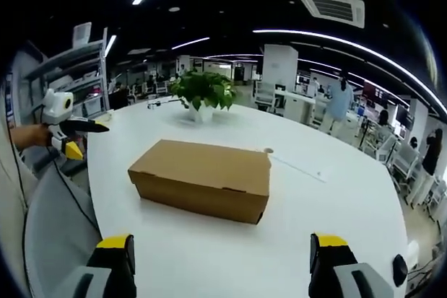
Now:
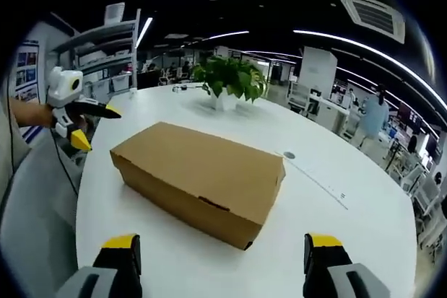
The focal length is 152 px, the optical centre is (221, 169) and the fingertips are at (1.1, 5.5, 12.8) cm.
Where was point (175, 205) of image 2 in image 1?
[193, 202]
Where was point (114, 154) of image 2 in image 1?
[134, 172]
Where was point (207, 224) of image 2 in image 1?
[226, 208]
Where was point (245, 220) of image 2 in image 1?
[256, 196]
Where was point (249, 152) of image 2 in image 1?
[237, 152]
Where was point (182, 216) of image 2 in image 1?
[200, 210]
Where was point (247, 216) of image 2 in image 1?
[257, 192]
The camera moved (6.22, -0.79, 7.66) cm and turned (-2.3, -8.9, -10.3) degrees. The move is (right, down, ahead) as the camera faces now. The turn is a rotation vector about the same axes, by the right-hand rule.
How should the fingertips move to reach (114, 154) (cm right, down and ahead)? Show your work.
Match in image 1: (134, 172)
Lens distortion: too large to triangulate
Depth by eye ≈ 23.6 cm
Right of the camera ≈ -20.4 cm
Down from the camera ≈ -2.8 cm
Offset = (right, down, depth) - fingertips = (-20.4, -2.8, 23.6) - (1.1, 5.5, 12.8) = (-21.5, -8.3, 10.8) cm
Is that point where the fingertips would close? no
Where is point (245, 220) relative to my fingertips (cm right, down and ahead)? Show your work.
Match in image 1: (256, 196)
Lens distortion: small
With the camera's turn undone = (256, 196) rotated by (2.3, 8.9, 10.3) degrees = (276, 199)
Shift in x = 276 - 245 = 31 px
Pixels from centre = 276 - 221 = 55 px
Depth = (focal length · move right - pixels from centre · move ahead) / shift = (152 · 6.22 - 55 · 7.66) / 31 = (945.44 - 421.3) / 31 = 524.14 / 31 = 16.9 cm
Right of the camera ≈ 2.7 cm
Down from the camera ≈ 5.9 cm
Offset = (right, down, depth) - fingertips = (2.7, 5.9, 16.9) - (1.1, 5.5, 12.8) = (1.6, 0.4, 4.1) cm
Is that point where the fingertips would close? no
